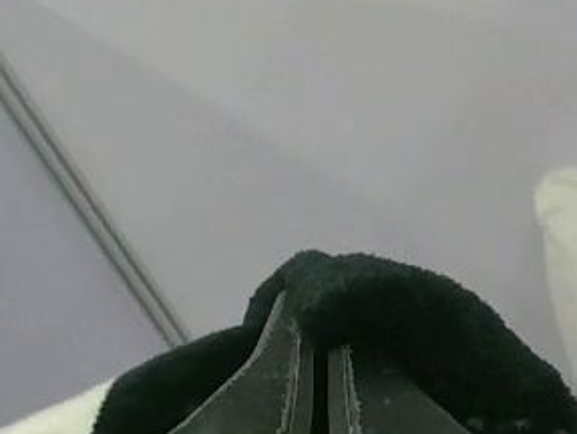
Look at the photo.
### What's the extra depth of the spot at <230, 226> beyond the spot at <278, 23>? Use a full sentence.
The camera's distance to the spot at <230, 226> is greater than its distance to the spot at <278, 23> by 20.2 centimetres.

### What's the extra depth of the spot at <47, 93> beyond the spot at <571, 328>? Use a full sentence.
The camera's distance to the spot at <47, 93> is greater than its distance to the spot at <571, 328> by 35.9 centimetres.

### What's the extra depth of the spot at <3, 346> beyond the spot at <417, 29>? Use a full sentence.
The camera's distance to the spot at <3, 346> is greater than its distance to the spot at <417, 29> by 25.0 centimetres.

